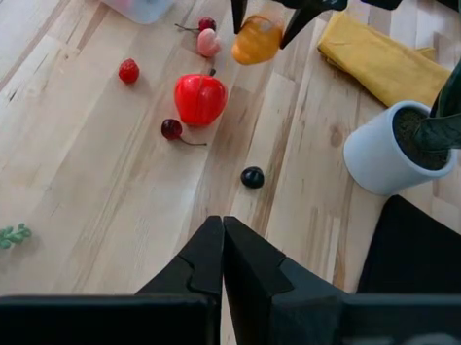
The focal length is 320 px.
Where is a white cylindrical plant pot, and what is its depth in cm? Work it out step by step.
Pixel: (383, 170)
Edges: (375, 118), (416, 183)
Size in pixels = sqrt((416 - 375)^2 + (183 - 118)^2) = 77 px
Real size: about 8.7 cm
Depth = focal length * real size / size in pixels = 320 * 8.7 / 77 = 36.2 cm
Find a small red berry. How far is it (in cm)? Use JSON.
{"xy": [128, 69], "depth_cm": 34.4}
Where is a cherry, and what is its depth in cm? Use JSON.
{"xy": [171, 125], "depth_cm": 33.5}
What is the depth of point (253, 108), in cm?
39.6
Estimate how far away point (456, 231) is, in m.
0.412
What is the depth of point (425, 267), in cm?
36.6
